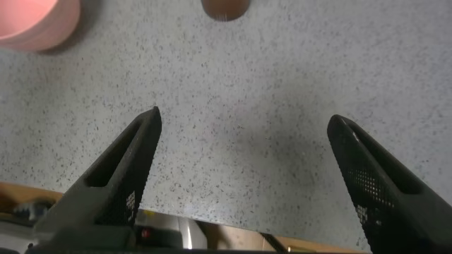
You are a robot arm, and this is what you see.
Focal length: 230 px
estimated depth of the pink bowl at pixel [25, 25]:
0.274 m
